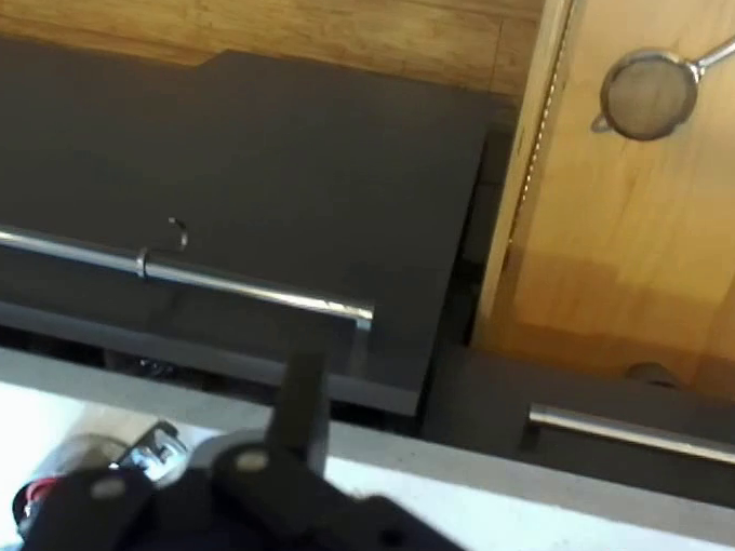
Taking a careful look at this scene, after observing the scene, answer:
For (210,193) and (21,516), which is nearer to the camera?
(21,516)

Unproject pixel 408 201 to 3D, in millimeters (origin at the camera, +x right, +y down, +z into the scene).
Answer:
(42, -76, 816)

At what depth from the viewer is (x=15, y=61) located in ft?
3.98

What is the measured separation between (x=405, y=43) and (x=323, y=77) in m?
0.16

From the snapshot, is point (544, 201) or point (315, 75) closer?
point (544, 201)

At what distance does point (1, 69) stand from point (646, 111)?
919 millimetres

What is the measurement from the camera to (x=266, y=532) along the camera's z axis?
101mm

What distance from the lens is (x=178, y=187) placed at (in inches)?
31.08

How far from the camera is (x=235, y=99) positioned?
3.609 ft

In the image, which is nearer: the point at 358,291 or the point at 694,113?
the point at 358,291

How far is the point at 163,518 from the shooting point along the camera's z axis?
10.9 centimetres

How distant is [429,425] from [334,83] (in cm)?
80.1

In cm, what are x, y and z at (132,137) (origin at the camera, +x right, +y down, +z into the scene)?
(-26.9, -15.7, 92.2)

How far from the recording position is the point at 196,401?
0.53 m

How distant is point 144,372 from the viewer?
1.833 ft

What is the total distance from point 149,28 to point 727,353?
110.9 cm

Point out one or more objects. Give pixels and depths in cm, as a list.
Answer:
- drawer (645, 231): 72.5 cm

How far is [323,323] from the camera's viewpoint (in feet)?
1.84
